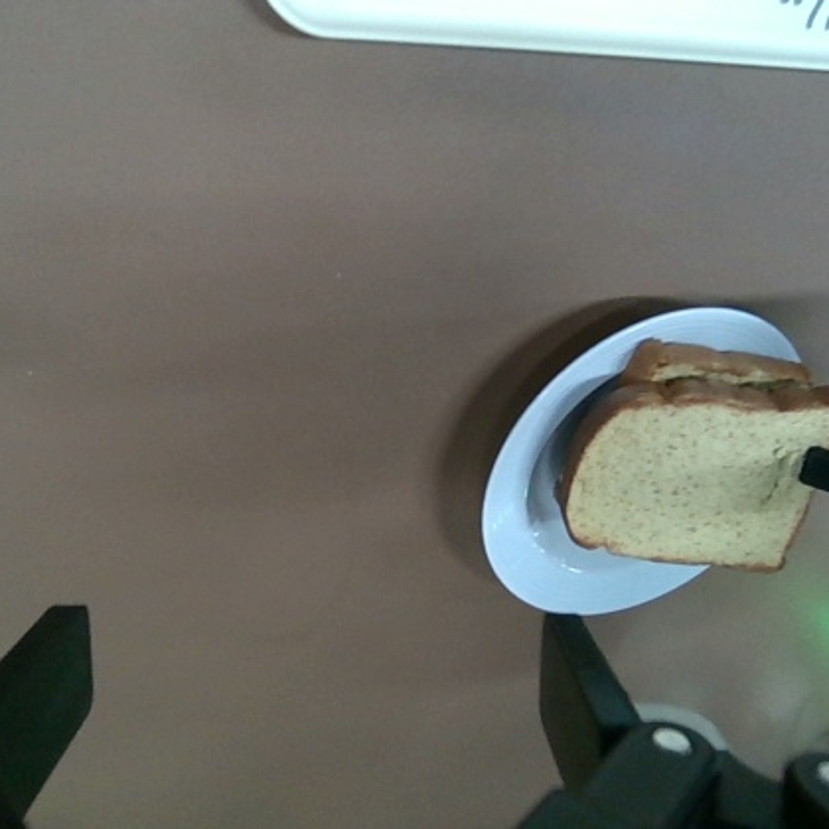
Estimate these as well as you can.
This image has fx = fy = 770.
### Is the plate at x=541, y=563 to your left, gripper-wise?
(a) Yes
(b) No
b

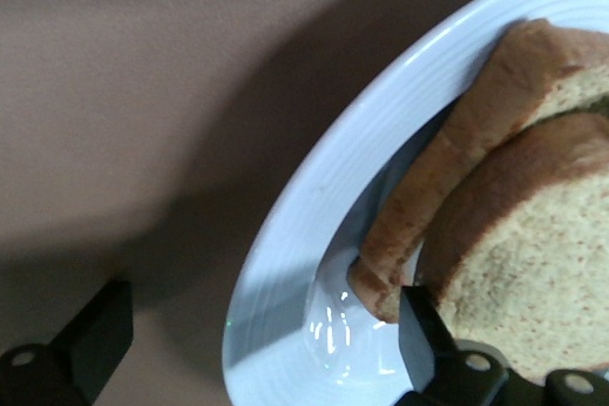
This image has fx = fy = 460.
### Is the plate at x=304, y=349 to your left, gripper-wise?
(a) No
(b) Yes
a

